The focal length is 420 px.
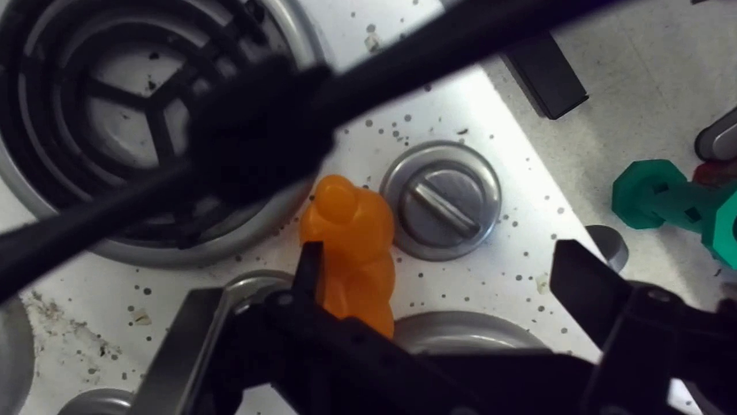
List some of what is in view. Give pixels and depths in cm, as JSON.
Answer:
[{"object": "metal knob", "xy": [441, 202], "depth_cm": 17.8}]

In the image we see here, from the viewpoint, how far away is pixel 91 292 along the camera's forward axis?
0.615ft

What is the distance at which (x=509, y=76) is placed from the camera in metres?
0.756

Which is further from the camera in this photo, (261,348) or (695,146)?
(695,146)

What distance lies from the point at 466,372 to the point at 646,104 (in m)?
0.879

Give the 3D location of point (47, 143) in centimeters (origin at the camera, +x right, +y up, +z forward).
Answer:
(-12.4, 2.5, 16.4)

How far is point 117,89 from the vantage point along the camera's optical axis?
16.6 centimetres

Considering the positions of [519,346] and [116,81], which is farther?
[519,346]

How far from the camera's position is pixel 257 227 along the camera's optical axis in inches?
6.83

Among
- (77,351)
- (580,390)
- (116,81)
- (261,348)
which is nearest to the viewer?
(580,390)

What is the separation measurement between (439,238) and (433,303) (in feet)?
0.115

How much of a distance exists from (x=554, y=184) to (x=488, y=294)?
0.058 meters

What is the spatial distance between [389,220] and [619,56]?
787mm

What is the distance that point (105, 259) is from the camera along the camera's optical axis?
18.5cm

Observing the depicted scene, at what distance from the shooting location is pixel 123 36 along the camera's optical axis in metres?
0.160

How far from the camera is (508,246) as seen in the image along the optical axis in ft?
0.635

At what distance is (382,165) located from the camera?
18.2 cm

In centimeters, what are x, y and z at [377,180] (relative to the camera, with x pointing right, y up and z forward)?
(0.4, 1.2, 18.4)
